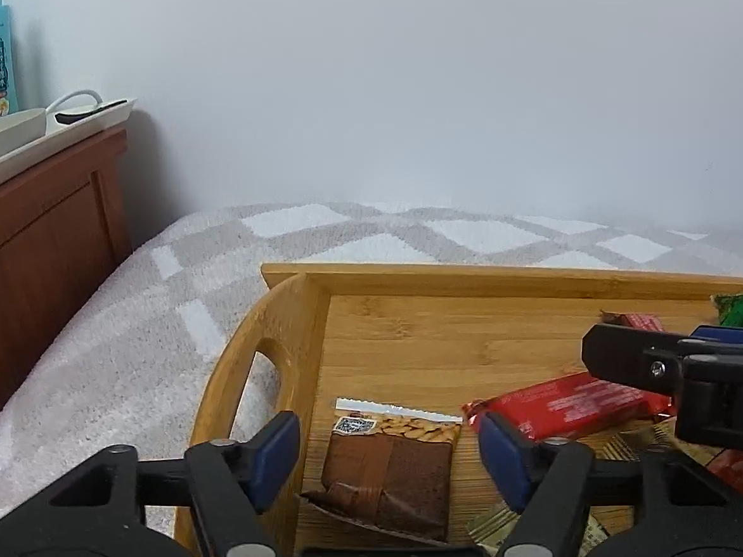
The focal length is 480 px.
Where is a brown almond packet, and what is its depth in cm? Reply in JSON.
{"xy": [385, 479], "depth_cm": 15.9}
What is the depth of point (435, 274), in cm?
28.2
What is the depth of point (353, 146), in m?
0.487
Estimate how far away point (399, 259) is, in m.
0.356
